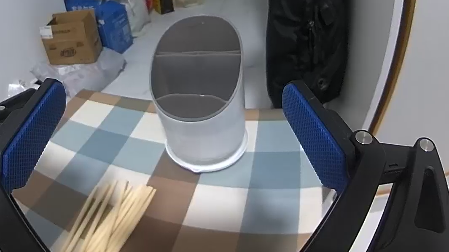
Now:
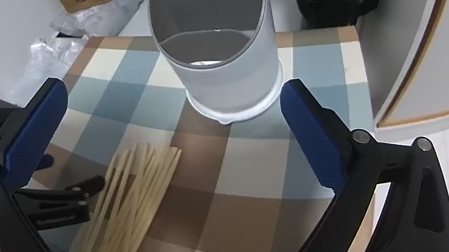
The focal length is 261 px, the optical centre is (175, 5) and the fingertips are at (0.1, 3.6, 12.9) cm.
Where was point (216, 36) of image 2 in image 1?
[199, 99]
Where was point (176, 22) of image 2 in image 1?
[168, 86]
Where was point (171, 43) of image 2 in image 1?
[164, 100]
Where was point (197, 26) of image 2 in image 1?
[185, 90]
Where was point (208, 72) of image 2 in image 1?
[189, 124]
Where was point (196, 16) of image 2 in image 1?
[185, 83]
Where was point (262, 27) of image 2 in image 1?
[235, 98]
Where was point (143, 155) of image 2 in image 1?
[122, 189]
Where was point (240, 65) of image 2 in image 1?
[215, 123]
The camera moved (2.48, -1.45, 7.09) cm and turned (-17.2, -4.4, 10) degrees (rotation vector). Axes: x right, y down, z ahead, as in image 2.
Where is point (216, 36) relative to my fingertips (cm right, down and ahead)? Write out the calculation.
In image 1: (199, 99)
Lens distortion: too large to triangulate
Depth ≈ 21.3 cm
Right of the camera = (x − centre x) × depth ÷ focal length = (216 − 175) × 21.3 ÷ 261 = 3.3 cm
Down from the camera = (y − centre y) × depth ÷ focal length = (36 − 5) × 21.3 ÷ 261 = 2.5 cm
From the fingertips = (right, down, depth) − fingertips = (3.3, 2.5, 21.3) − (0.1, 3.6, 12.9) = (3.2, -1.1, 8.4) cm
If I closed now, would that point be between the fingertips? no
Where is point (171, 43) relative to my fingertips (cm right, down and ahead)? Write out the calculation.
In image 1: (164, 100)
Lens distortion: too large to triangulate
Depth ≈ 22.6 cm
Right of the camera = (x − centre x) × depth ÷ focal length = (171 − 175) × 22.6 ÷ 261 = -0.3 cm
Down from the camera = (y − centre y) × depth ÷ focal length = (43 − 5) × 22.6 ÷ 261 = 3.3 cm
From the fingertips = (right, down, depth) − fingertips = (-0.3, 3.3, 22.6) − (0.1, 3.6, 12.9) = (-0.4, -0.3, 9.7) cm
If I closed now, would that point be between the fingertips? no
